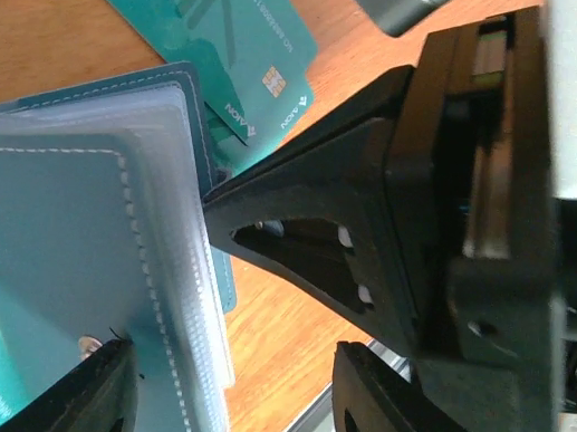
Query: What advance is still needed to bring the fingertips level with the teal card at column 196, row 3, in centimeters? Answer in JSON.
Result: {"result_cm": 9.1}
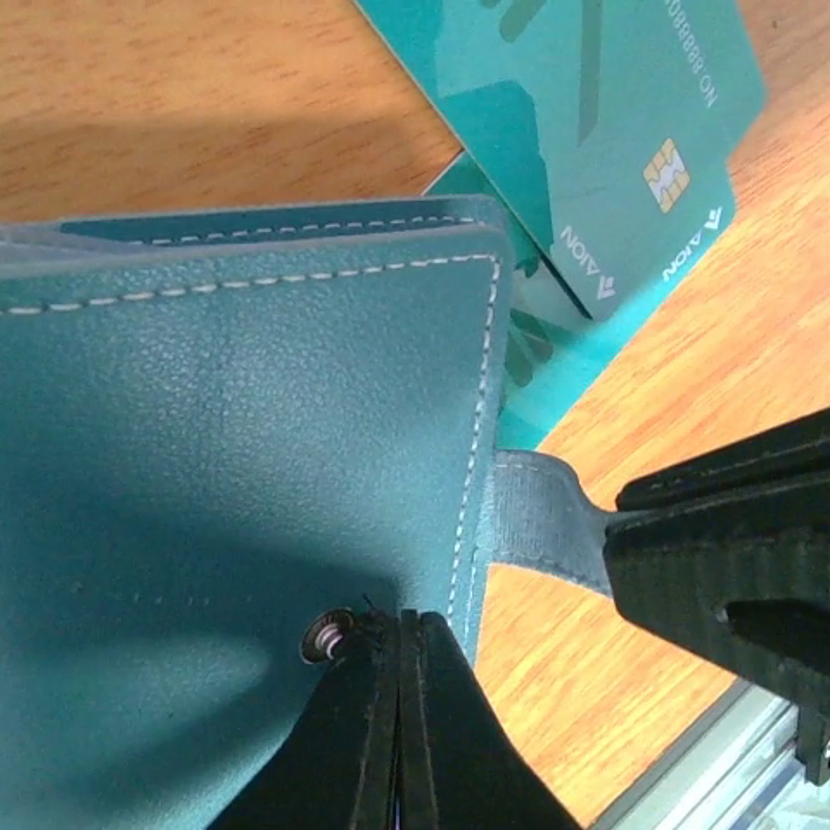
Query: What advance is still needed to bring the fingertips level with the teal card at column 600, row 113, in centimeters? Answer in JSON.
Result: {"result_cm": 4.5}
